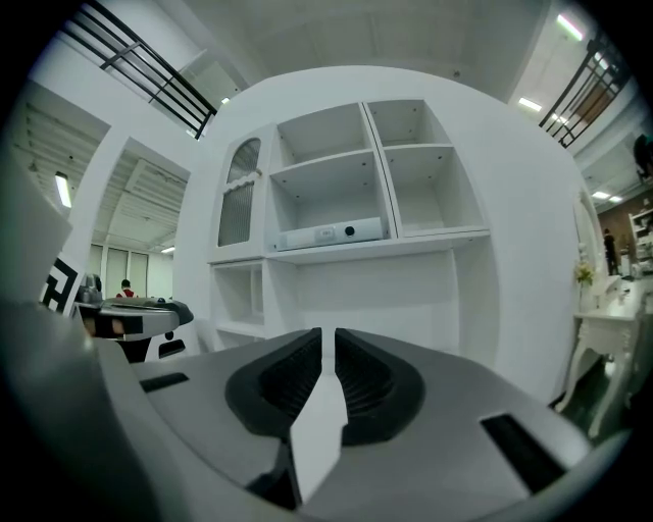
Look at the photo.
Operator: Compute the depth of the spot at 395,262 in camera coordinates. Use a full sentence.
Robot: The distance from the camera to the spot at 395,262 is 61 cm.
Operator: Compute the depth of the spot at 317,160 in camera coordinates. Use a full sentence.
Robot: The distance from the camera to the spot at 317,160 is 49 cm.
Operator: Compute the depth of the spot at 332,358 in camera coordinates. Use a full sentence.
Robot: The distance from the camera to the spot at 332,358 is 61 cm.
Operator: Compute the depth of the spot at 332,365 in camera coordinates. Use a full sentence.
Robot: The distance from the camera to the spot at 332,365 is 61 cm.
Operator: Compute the depth of the spot at 438,142 in camera coordinates. Use a full sentence.
Robot: The distance from the camera to the spot at 438,142 is 45 cm.
Operator: Compute the depth of the spot at 323,306 in camera coordinates. Use a full sentence.
Robot: The distance from the camera to the spot at 323,306 is 66 cm.
Operator: Is it more than 100 cm from the camera to the spot at 440,325? Yes or no?
Robot: no
